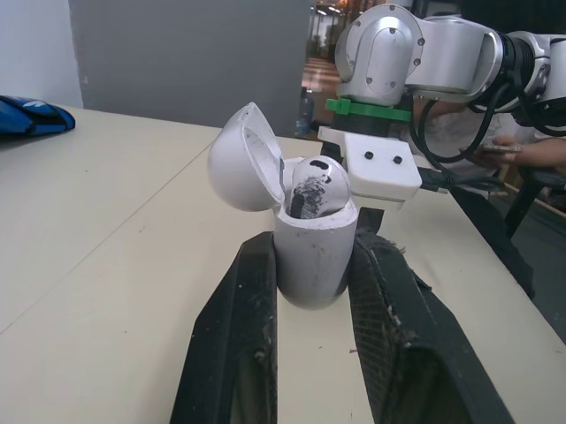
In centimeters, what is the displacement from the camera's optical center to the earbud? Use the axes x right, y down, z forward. (0.8, -0.6, 7.9)
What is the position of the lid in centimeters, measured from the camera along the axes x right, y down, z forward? (-0.8, -1.0, 7.3)
